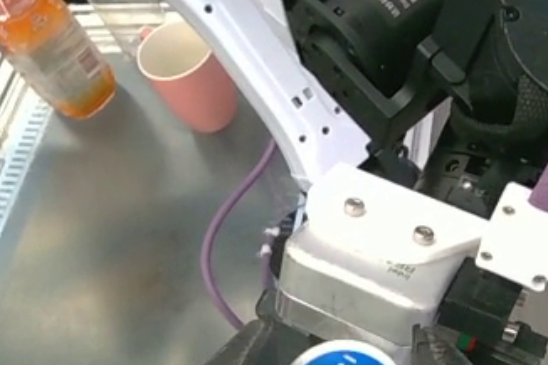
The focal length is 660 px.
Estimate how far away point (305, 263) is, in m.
0.17
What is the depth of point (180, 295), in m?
0.66
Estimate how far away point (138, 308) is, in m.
0.66
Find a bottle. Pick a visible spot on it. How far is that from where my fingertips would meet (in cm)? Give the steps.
Where the fingertips would meet: at (346, 338), depth ~ 14.9 cm
Bottle: at (22, 14), depth ~ 65.9 cm
Forward = object depth - fingertip depth = 65.9 - 14.9 = 51.0 cm
Right of the fingertips ~ -33.6 cm
Down from the fingertips ~ -26.4 cm
Straight-line distance = sqrt(forward**2 + right**2 + down**2) = sqrt(51.0**2 + (-33.6)**2 + (-26.4)**2) = 66.5 cm
